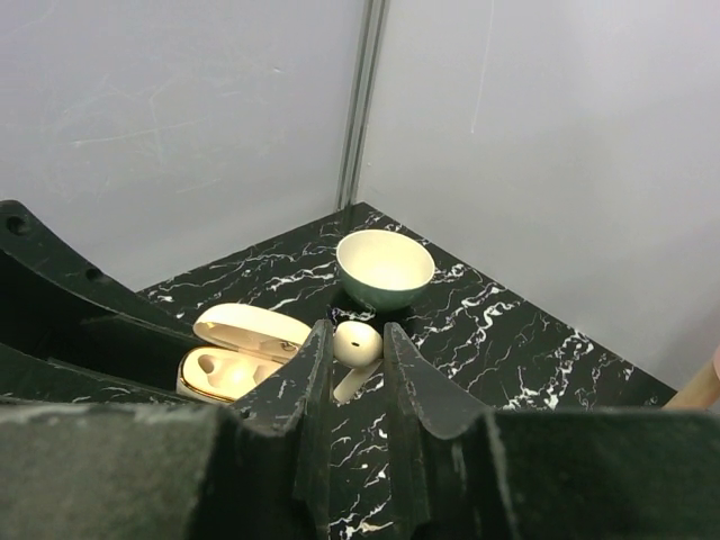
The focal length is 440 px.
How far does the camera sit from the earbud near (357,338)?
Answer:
5 inches from the camera.
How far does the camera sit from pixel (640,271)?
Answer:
25 inches from the camera.
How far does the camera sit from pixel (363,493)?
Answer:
18 inches from the camera.
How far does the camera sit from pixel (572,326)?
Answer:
29 inches from the camera.
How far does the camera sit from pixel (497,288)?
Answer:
31 inches from the camera.
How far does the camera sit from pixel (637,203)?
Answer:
24 inches from the camera.
